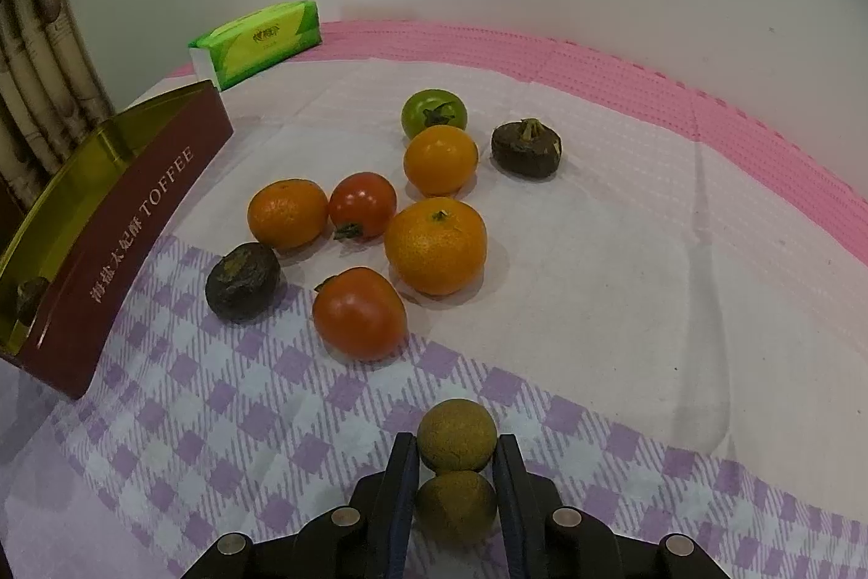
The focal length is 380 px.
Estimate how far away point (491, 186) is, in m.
0.19
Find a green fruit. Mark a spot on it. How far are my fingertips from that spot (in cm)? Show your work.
Where the fingertips would meet: at (456, 451), depth: about 12.9 cm
Green fruit: at (457, 433), depth: about 11.2 cm
Forward = object depth - fingertip depth = 11.2 - 12.9 = -1.7 cm
Right of the fingertips: about 0.0 cm
Down from the fingertips: about -1.1 cm
Total distance = sqrt(forward^2 + right^2 + down^2) = sqrt((-1.7)^2 + 0.0^2 + (-1.1)^2) = 2.0 cm
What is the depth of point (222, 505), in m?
0.12
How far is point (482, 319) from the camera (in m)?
0.15
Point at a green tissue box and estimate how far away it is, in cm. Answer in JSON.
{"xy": [234, 60], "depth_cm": 25.8}
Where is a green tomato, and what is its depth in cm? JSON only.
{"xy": [429, 108], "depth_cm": 17.9}
